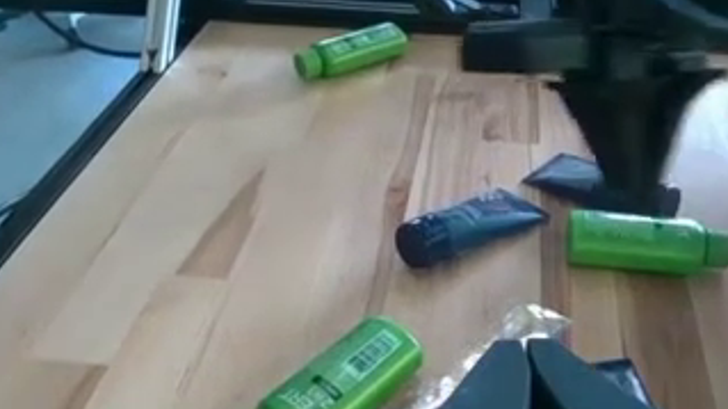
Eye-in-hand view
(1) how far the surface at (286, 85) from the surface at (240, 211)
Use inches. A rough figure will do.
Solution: Estimated: 7 inches.
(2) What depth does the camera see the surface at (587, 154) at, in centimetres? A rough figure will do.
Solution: That's 53 centimetres.
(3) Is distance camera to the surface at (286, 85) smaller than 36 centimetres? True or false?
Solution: False.
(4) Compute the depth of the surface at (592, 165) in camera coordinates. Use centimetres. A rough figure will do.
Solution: The camera is 49 centimetres from the surface at (592, 165).
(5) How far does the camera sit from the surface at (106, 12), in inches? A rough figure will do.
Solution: Roughly 30 inches from the viewpoint.
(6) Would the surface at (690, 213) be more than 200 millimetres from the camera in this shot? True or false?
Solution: True.
